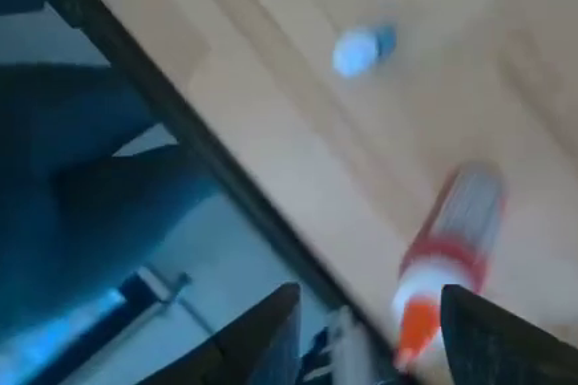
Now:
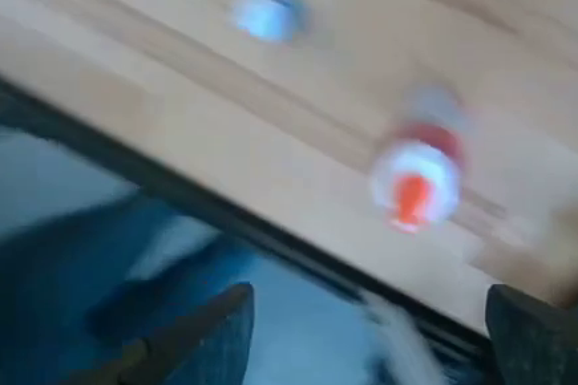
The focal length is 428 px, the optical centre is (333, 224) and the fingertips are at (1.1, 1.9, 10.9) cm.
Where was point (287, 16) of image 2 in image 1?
[374, 57]
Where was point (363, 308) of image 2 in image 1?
[330, 315]
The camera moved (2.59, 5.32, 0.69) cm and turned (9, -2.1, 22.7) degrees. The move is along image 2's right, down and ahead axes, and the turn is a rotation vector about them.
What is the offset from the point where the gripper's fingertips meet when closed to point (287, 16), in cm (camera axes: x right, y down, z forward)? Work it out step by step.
In image 1: (374, 57)
Lens distortion: small
Corrected for the turn = (374, 57) rotated by (-9, 2.1, -22.7) degrees = (335, 123)
Shift in y = 123 − 16 = 107 px
Pixels from centre = 123 − 224 = -101 px
Depth = (focal length × move down − pixels from centre × move ahead) / shift = (428 × 5.32 − (-101) × 0.69) / 107 = (2276.96 − (-69.69)) / 107 = 2346.65 / 107 = 21.9 cm
Right of the camera = (x − centre x) × depth / focal length = (287 − 333) × 21.9 / 428 = -2.4 cm
Down from the camera = (y − centre y) × depth / focal length = (16 − 224) × 21.9 / 428 = -10.6 cm
From the fingertips = (right, down, depth) − fingertips = (-2.4, -10.6, 21.9) − (1.1, 1.9, 10.9) = (-3.5, -12.5, 11.0) cm
If I closed now, would that point be between the fingertips? no
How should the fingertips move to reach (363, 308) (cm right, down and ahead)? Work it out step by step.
In image 1: (330, 315)
Lens distortion: small
Corrected for the turn = (330, 315) rotated by (-9, 2.1, -22.7) degrees = (396, 377)
Shift in y = 377 − 308 = 69 px
Pixels from centre = 377 − 224 = 153 px
Depth = (focal length × move down − pixels from centre × move ahead) / shift = (428 × 5.32 − 153 × 0.69) / 69 = (2276.96 − 105.57) / 69 = 2171.39 / 69 = 31.5 cm
Right of the camera = (x − centre x) × depth / focal length = (363 − 333) × 31.5 / 428 = 2.2 cm
Down from the camera = (y − centre y) × depth / focal length = (308 − 224) × 31.5 / 428 = 6.2 cm
From the fingertips = (right, down, depth) − fingertips = (2.2, 6.2, 31.5) − (1.1, 1.9, 10.9) = (1.1, 4.3, 20.6) cm
If I closed now, would that point be between the fingertips? no
